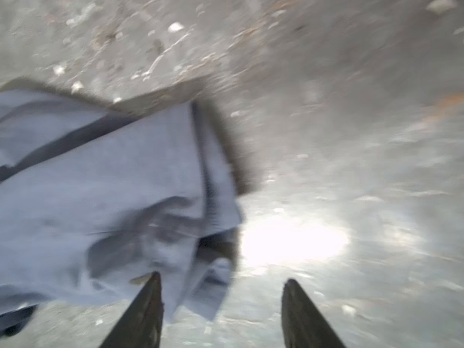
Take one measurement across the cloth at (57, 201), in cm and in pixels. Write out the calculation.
Actual size ≈ 18.6 cm
Edges: (57, 94), (57, 299)
Apparent size = 299 - 94 = 205 px
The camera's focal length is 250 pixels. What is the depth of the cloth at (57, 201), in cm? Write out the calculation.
Distance from the camera = focal length * actual size / apparent size = 250 * 18.6 / 205 = 22.7 cm
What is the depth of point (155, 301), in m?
0.084
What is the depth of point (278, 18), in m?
0.163
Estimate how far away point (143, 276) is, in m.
0.178
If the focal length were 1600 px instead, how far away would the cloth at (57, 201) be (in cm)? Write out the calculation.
Distance from the camera = focal length * actual size / apparent size = 1600 * 18.6 / 205 = 145.2 cm
